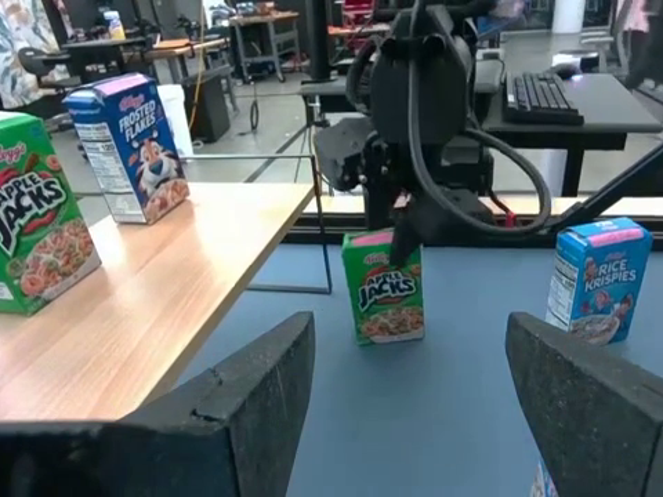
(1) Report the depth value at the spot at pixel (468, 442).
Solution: Relative to the camera, the spot at pixel (468, 442) sits at a depth of 36.1 centimetres.
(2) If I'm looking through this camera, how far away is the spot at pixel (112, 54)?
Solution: The range from the camera to the spot at pixel (112, 54) is 382.5 centimetres.
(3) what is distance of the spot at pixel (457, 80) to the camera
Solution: From where the picture was taken, the spot at pixel (457, 80) is about 26.0 centimetres away.
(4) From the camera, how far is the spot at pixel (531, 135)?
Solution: Measured from the camera, the spot at pixel (531, 135) is 92.8 centimetres away.
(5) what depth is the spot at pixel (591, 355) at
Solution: The camera sees the spot at pixel (591, 355) at a depth of 7.6 centimetres.
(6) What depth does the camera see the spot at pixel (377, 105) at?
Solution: The camera depth at the spot at pixel (377, 105) is 27.3 centimetres.
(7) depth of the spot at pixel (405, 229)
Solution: Seen from the camera, the spot at pixel (405, 229) lies at a depth of 37.6 centimetres.
